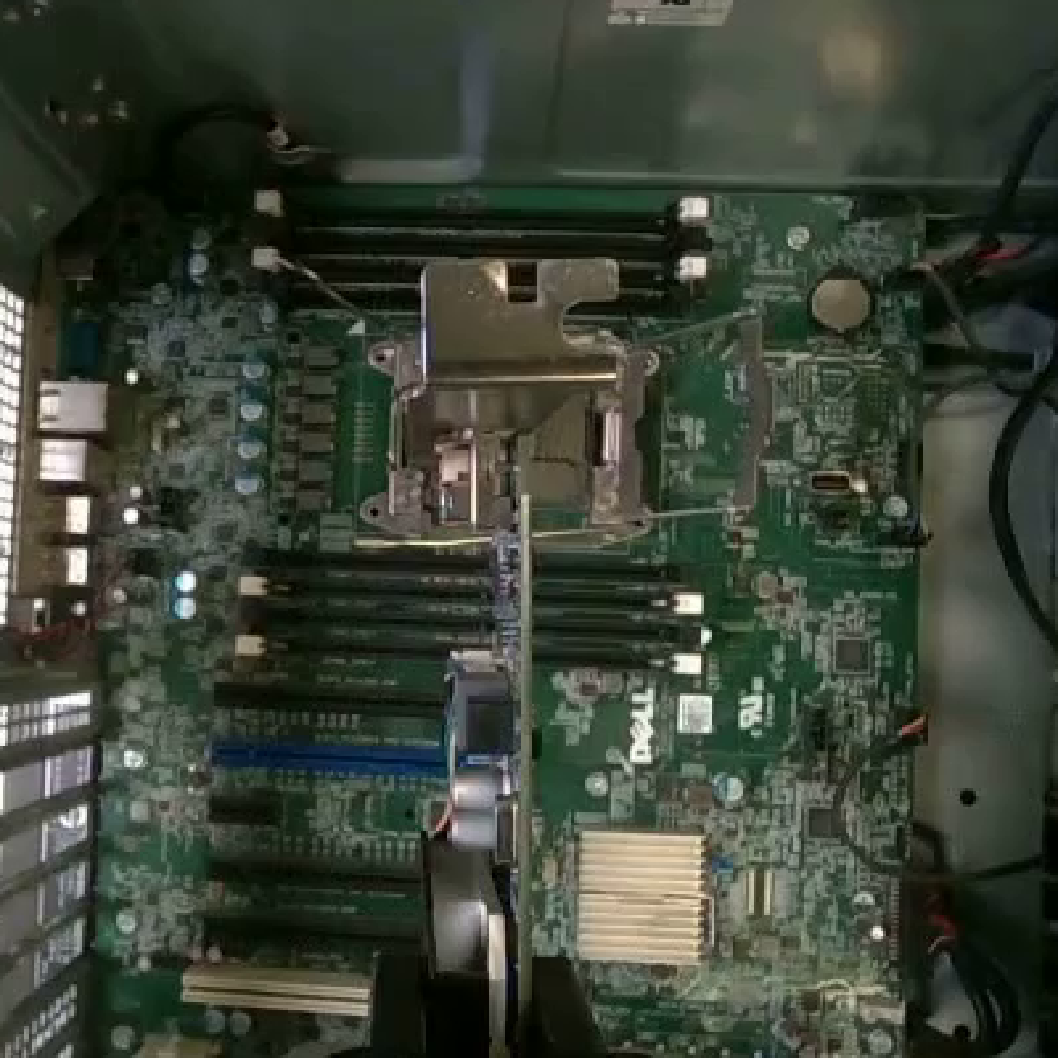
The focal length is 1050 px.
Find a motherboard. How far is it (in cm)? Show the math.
Location: (284, 522)
Edge pixels: (99, 632), (916, 632)
Apparent size = 916 − 99 = 817 px
Actual size ≈ 28.8 cm
Depth = focal length × actual size / apparent size = 1050 × 28.8 / 817 = 37.0 cm
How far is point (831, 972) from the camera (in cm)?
35.3
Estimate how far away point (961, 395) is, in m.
0.359
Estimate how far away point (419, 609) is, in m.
0.367
